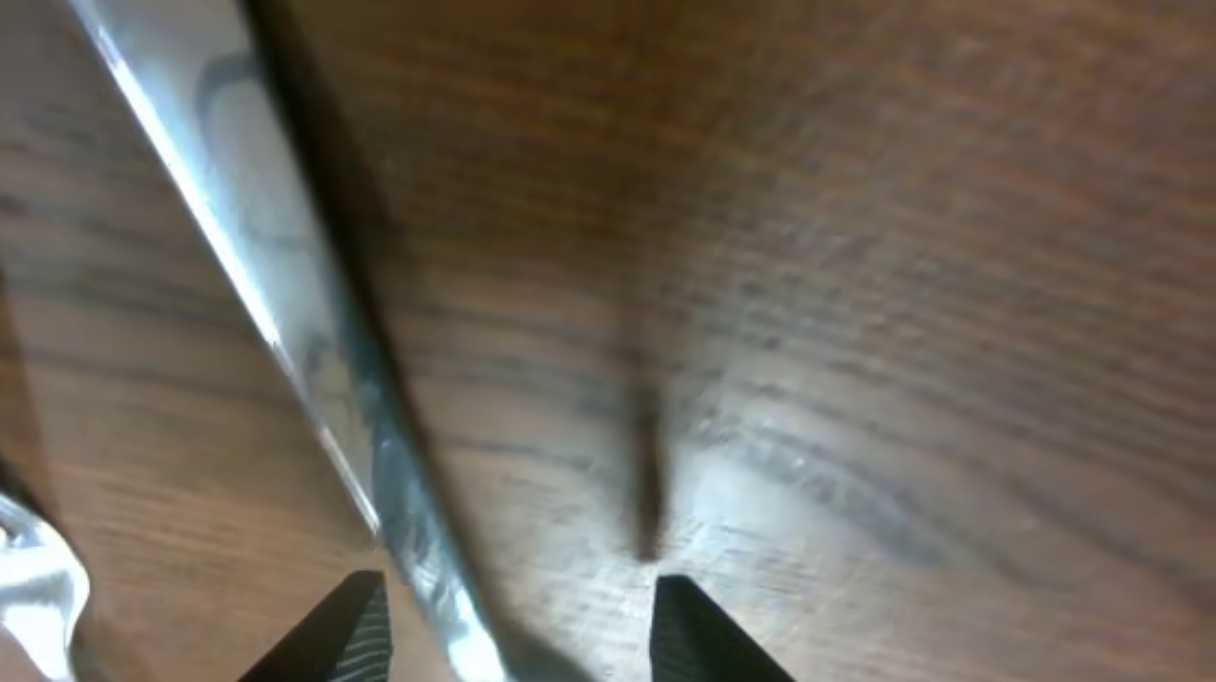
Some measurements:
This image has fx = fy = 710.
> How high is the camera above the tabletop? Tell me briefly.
The camera is at 7.9 cm.
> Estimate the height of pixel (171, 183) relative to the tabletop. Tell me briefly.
Its height is 0.0 cm.
